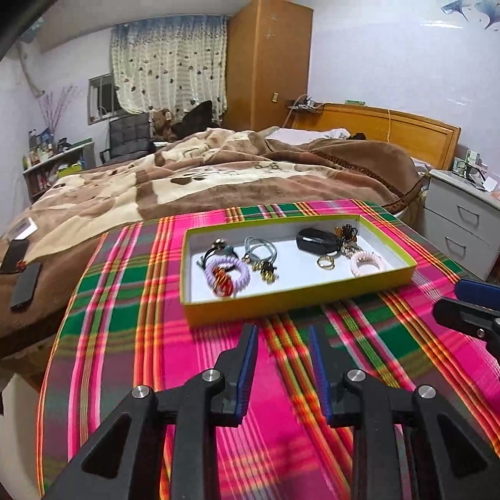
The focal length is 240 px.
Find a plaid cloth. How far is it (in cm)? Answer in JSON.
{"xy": [125, 334], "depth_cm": 19.5}
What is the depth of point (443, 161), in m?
0.972
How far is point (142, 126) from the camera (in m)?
1.718
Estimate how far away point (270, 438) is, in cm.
13.9
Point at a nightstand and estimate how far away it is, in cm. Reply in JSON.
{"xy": [464, 221], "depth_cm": 71.7}
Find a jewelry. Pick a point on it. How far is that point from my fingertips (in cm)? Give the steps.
Where the fingertips would meet: at (285, 330), depth ≈ 13.1 cm
Jewelry: at (223, 285), depth ≈ 24.8 cm
Ahead = object depth - fingertip depth = 24.8 - 13.1 = 11.7 cm
Right of the fingertips ≈ -6.7 cm
Down from the fingertips ≈ -1.7 cm
Distance = sqrt(ahead^2 + right^2 + down^2) = sqrt(11.7^2 + (-6.7)^2 + (-1.7)^2) = 13.6 cm
